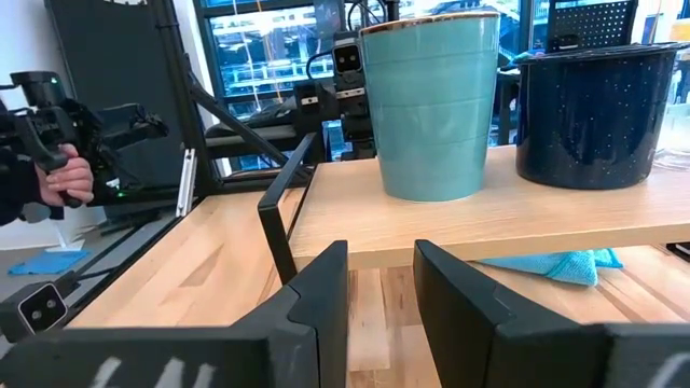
Q1. Measured only along the gripper's pointing direction, how far away from the fingertips is the black speckled mug @ (593, 91)?
A. 0.127 m
B. 0.187 m
A1. A.

Q2. Left/right offset of the black speckled mug @ (593, 91) with respect to the end effector?
A. right by 0.138 m
B. left by 0.138 m
A2. A.

Q3. To center the light blue mug @ (429, 55) on the gripper's axis, what sideways and vertical motion is required?
A. right by 0.035 m and up by 0.060 m
B. left by 0.035 m and up by 0.060 m
C. left by 0.035 m and down by 0.060 m
D. right by 0.035 m and down by 0.060 m
A3. A.

Q4. Where is the black speckled mug @ (593, 91) vertically relative to where my hand is pointing, in the wrist camera image?
A. up by 0.041 m
B. down by 0.041 m
A4. A.

Q5. How much does the wrist need to advance for the fingertips to be even with the light blue mug @ (429, 55)?
A. 0.066 m
B. 0.125 m
A5. B.

